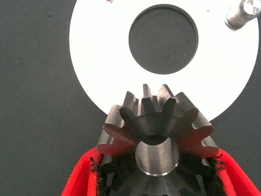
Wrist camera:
| line length the spot at column 117, row 137 to the silver disc @ column 90, row 42 (cm) | 11 |
| distance from camera to the silver disc @ column 90, row 42 (cm) | 17 |
| range to the spot at column 15, row 2 (cm) | 18 |
